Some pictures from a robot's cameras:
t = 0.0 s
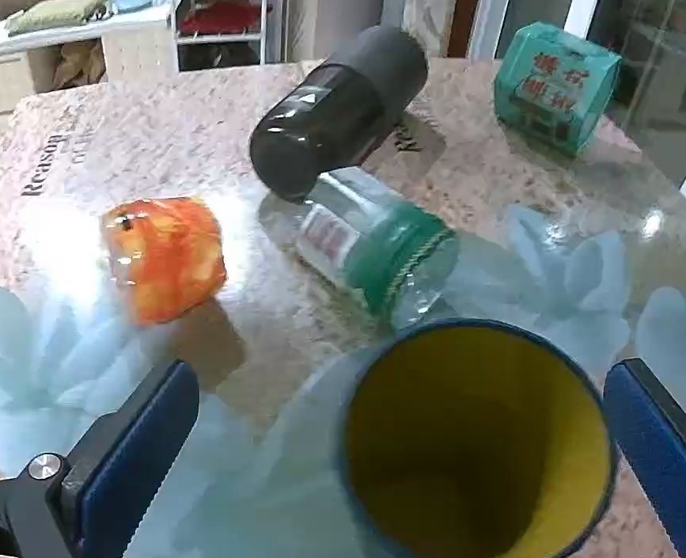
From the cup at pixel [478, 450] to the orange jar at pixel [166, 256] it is seven inches.
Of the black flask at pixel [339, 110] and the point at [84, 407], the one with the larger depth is the black flask at pixel [339, 110].
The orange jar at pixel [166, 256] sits nine inches from the camera.
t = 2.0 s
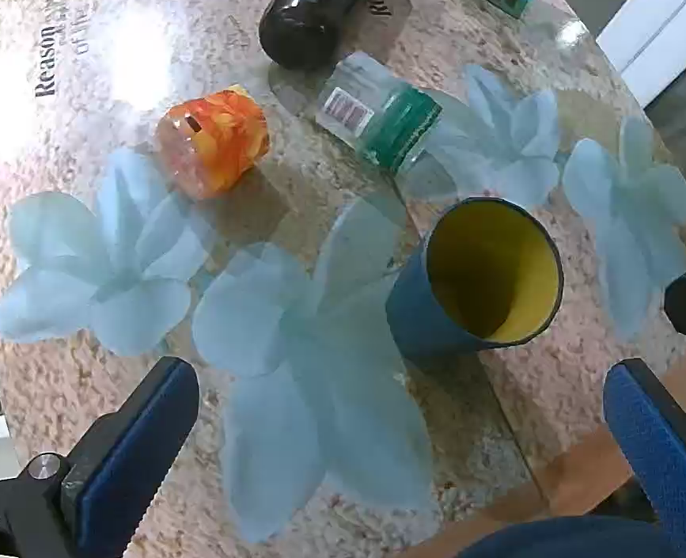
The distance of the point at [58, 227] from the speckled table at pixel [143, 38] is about seven inches.
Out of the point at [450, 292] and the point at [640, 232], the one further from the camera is the point at [640, 232].
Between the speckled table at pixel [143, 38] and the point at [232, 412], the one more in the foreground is the point at [232, 412].
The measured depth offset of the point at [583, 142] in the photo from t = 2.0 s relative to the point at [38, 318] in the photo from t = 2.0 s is five inches.
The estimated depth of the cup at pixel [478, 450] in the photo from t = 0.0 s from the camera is seven inches.
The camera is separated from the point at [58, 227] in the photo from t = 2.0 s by twelve inches.
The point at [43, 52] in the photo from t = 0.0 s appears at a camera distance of fifty-eight inches.
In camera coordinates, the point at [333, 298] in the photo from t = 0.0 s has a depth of eleven inches.
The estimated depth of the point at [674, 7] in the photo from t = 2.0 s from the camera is twenty-three inches.
